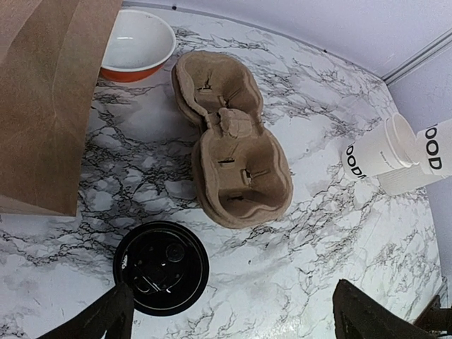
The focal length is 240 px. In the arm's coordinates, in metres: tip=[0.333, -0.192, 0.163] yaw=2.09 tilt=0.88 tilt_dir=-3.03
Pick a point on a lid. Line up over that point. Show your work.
Lid: pixel (160, 260)
Where the gripper would land: (171, 275)
Gap right in the image ≈ -0.012 m
Gap up in the image ≈ 0.014 m
Image right, in the arm's axes = (cos(yaw), sin(yaw)) = (cos(2.09), sin(2.09)) = (-0.496, 0.868)
Image up, in the arm's axes = (-sin(yaw), cos(yaw)) = (-0.868, -0.496)
Move = gap right × image right + gap up × image up = -0.012 × (-0.496, 0.868) + 0.014 × (-0.868, -0.496) = (-0.006, -0.017) m
New position = tip + move = (0.333, -0.192) + (-0.006, -0.017) = (0.327, -0.209) m
Length of the move = √((-0.006)² + (-0.017)²) = 0.018 m
Lined up to begin with (within 0.02 m)? 0.018 < 0.02, so yes
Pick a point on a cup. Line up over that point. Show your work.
Cup: pixel (386, 148)
Where the gripper would land: (171, 275)
Gap right in the image ≈ 0.281 m
Gap up in the image ≈ 0.156 m
Image right, in the arm's axes = (cos(yaw), sin(yaw)) = (cos(2.09), sin(2.09)) = (-0.496, 0.868)
Image up, in the arm's axes = (-sin(yaw), cos(yaw)) = (-0.868, -0.496)
Move = gap right × image right + gap up × image up = 0.281 × (-0.496, 0.868) + 0.156 × (-0.868, -0.496) = (-0.275, 0.167) m
New position = tip + move = (0.333, -0.192) + (-0.275, 0.167) = (0.058, -0.025) m
Length of the move = √((-0.275)² + 0.167²) = 0.322 m
Lined up to begin with (within 0.02 m)? 0.322 ≥ 0.02, so no
